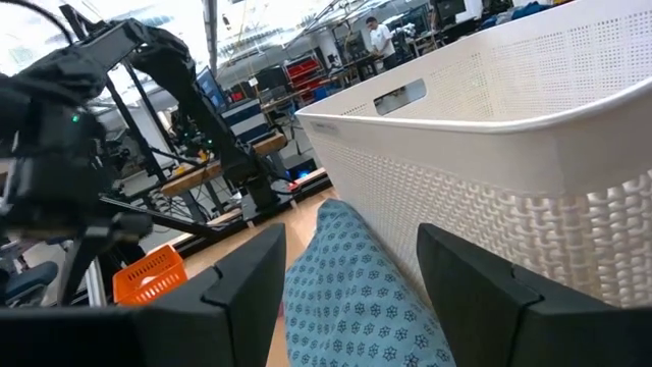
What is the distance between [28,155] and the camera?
312 millimetres

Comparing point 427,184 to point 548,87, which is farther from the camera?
point 548,87

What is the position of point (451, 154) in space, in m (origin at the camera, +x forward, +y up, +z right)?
(0.126, 0.010, 0.049)

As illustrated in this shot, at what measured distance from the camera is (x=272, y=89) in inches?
216.35

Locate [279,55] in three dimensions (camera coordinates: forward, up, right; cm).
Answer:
(545.1, 208.0, -74.2)

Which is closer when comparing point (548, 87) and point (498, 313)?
point (498, 313)

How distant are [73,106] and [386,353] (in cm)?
39.5

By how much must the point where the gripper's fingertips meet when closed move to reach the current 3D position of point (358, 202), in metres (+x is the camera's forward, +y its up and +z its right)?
(0.227, -0.003, 0.024)

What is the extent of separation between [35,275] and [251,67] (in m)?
4.045

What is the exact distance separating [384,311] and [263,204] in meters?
0.562

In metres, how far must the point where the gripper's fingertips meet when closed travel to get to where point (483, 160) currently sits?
0.050

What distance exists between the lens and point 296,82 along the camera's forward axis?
5.540m

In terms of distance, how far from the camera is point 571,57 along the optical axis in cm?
35.4

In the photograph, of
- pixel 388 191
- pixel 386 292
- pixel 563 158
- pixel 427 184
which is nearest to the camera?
pixel 563 158

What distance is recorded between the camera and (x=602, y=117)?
0.083 metres

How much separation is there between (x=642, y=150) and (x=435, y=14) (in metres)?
4.479

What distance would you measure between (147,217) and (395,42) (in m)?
5.514

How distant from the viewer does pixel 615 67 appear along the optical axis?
319 millimetres

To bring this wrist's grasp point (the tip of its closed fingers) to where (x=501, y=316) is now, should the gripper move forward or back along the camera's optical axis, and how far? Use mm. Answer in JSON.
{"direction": "back", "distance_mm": 45}

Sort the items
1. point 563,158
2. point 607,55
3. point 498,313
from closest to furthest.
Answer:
point 498,313 < point 563,158 < point 607,55

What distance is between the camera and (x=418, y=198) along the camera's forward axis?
181 millimetres

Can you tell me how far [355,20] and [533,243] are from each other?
5982mm

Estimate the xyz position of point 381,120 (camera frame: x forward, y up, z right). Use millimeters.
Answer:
(168, 31, 29)

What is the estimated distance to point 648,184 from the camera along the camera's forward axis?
0.302 feet

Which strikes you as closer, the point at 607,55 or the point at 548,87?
the point at 607,55

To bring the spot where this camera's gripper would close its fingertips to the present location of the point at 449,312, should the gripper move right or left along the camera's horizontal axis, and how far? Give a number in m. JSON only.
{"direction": "right", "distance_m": 0.022}

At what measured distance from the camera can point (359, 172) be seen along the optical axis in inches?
10.56
